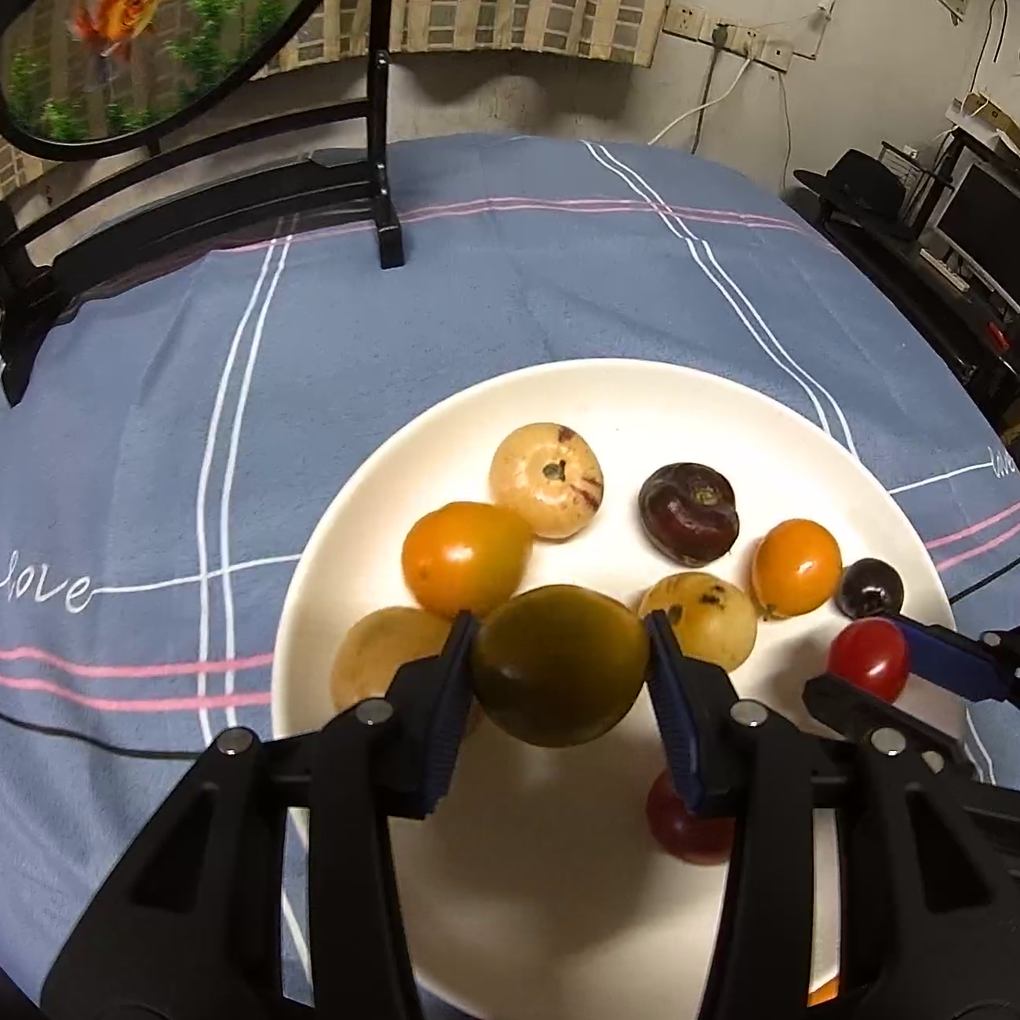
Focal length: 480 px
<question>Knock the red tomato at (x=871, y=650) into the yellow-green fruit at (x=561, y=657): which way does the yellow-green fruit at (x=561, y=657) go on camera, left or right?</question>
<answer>left</answer>
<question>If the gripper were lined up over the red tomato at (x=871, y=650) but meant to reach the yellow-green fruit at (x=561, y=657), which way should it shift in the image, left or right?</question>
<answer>left</answer>
